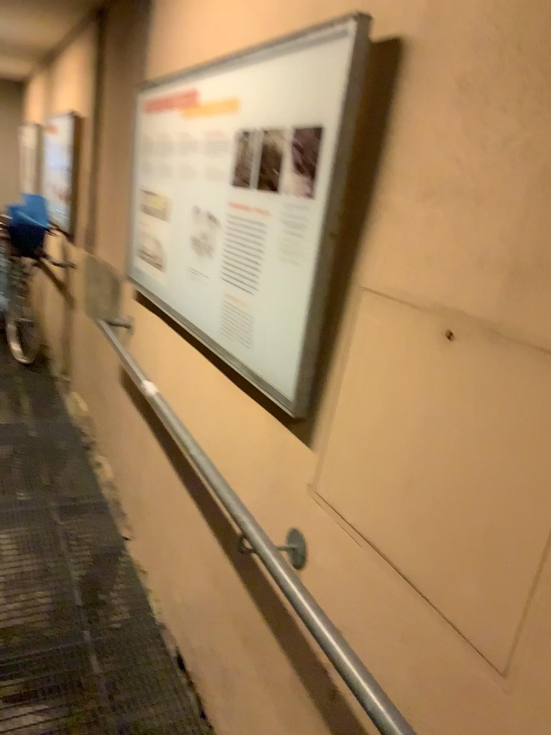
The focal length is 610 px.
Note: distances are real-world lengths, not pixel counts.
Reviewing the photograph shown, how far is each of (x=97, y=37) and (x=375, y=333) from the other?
12.0 feet

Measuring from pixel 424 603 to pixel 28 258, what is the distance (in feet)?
14.9

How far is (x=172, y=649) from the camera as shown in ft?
7.02

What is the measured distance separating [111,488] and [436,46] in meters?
2.66

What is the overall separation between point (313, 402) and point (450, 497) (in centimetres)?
53

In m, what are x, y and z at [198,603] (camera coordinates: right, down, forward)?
(-0.27, 0.87, 2.18)

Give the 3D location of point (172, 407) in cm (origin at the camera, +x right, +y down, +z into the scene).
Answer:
(-37, 18, 221)

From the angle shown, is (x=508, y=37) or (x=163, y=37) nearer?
(x=508, y=37)

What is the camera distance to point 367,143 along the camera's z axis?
1.32m

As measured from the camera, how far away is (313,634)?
4.21 ft

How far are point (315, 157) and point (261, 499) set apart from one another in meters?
0.88

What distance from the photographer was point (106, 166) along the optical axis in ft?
12.8

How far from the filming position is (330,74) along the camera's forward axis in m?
1.50

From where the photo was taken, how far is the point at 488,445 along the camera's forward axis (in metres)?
0.99

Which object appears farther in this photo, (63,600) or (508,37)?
(63,600)

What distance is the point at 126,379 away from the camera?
2.84 meters

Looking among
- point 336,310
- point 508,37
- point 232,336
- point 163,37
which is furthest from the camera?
point 163,37

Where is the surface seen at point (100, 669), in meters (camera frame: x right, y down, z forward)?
(-0.59, 1.04, 2.05)

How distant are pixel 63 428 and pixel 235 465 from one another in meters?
2.39

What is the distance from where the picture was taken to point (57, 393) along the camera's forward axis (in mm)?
4410

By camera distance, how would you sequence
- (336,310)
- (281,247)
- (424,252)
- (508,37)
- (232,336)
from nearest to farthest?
(508,37)
(424,252)
(336,310)
(281,247)
(232,336)

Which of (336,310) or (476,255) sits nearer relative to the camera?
(476,255)

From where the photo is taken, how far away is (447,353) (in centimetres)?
108
